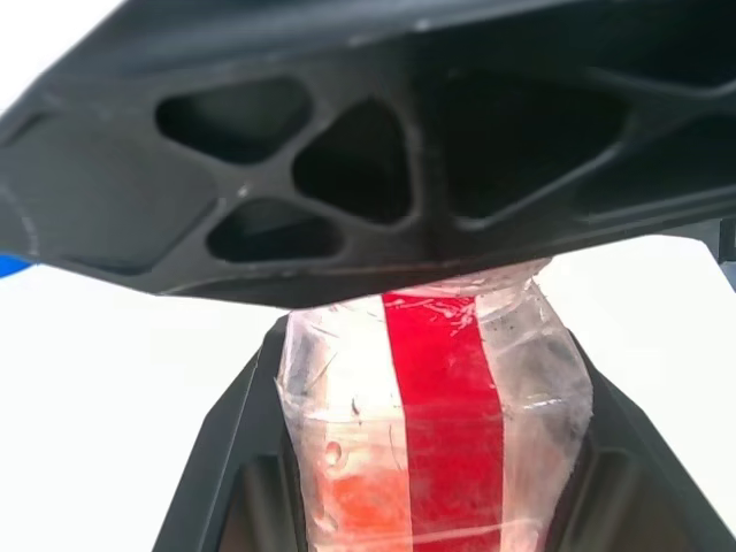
Question: Find the real distance, not the image one, between the surface at column 489, row 336 and the surface at column 60, row 476. I need it in centimeters. A rough figure will do.
Answer: about 26 cm

Question: Give an estimate of the distance between the surface at column 314, row 391 and the surface at column 499, row 530. I need it in centimeters. A rough figure will do.
Answer: about 3 cm

Question: how far between the surface at column 345, row 473 and the surface at column 414, row 487
I need it in centimeters. A rough figure will do.
Answer: about 1 cm

Question: Tell which is farther away: the surface at column 489, row 336 or the surface at column 60, row 476.
Answer: the surface at column 60, row 476

Question: Find the difference in distance from the camera, the surface at column 29, row 535 versus the surface at column 345, row 473. I need it in centimeters. A rough figure will do.
Answer: about 14 cm

Question: Please tell me the depth of the surface at column 414, row 487 as seen from the camera. I need it in centimeters. A rough figure will do.
Answer: about 6 cm

